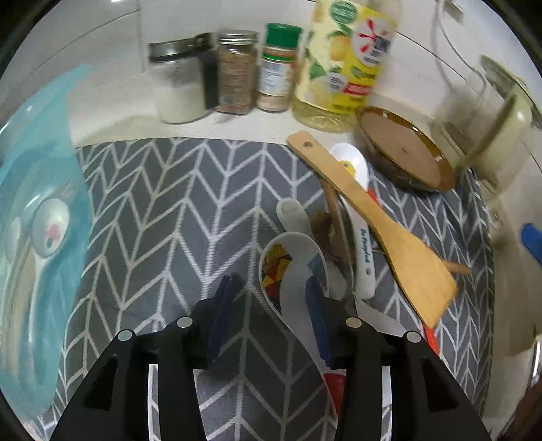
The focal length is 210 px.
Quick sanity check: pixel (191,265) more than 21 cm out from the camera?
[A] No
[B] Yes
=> [A] No
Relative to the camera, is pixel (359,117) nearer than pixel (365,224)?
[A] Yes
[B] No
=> [B] No
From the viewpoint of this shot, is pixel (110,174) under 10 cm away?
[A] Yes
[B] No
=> [B] No
